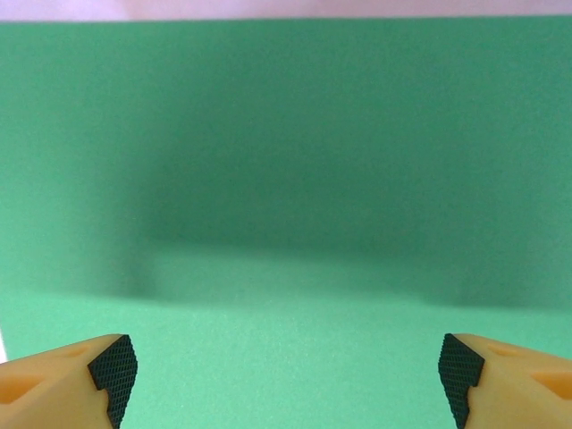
### Distance of the paper at (286,179) from the lens? Use cm. No need to be exact. Format: JSON
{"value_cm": 10}

### Let me know whether the spot at (553,340) is farther from the camera than 27 centimetres. Format: JSON
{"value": false}

### So how far away from us is the spot at (105,19) in this picture? Use cm. No need to be exact. Format: JSON
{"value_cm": 9}

### the spot at (61,387) vs the spot at (217,79), which is further away
Format: JSON
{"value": "spot at (217,79)"}

### I want to know how far the spot at (339,234) is from the camera. Use cm. No need to be exact. Format: JSON
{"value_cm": 10}

### In this picture, how far from the camera is the spot at (118,308)? Use cm. No need to be exact. Format: JSON
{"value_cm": 11}

